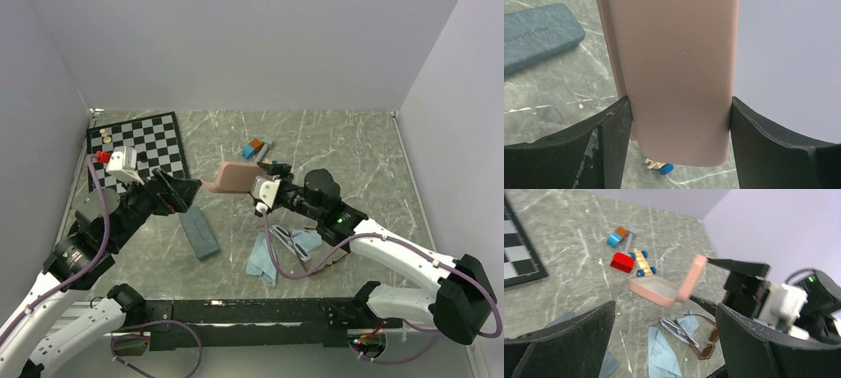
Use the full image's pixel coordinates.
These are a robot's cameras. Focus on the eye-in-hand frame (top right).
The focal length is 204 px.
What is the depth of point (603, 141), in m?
0.095
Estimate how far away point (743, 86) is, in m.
0.628
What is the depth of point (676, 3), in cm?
10.6
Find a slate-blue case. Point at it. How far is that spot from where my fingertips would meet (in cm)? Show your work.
Where the fingertips would meet: pixel (680, 101), depth ≈ 14.9 cm
Slate-blue case: pixel (527, 34), depth ≈ 27.7 cm
Forward = object depth - fingertip depth = 27.7 - 14.9 = 12.8 cm
Right of the fingertips ≈ -21.6 cm
Down from the fingertips ≈ -7.5 cm
Straight-line distance = sqrt(forward^2 + right^2 + down^2) = sqrt(12.8^2 + (-21.6)^2 + (-7.5)^2) = 26.2 cm
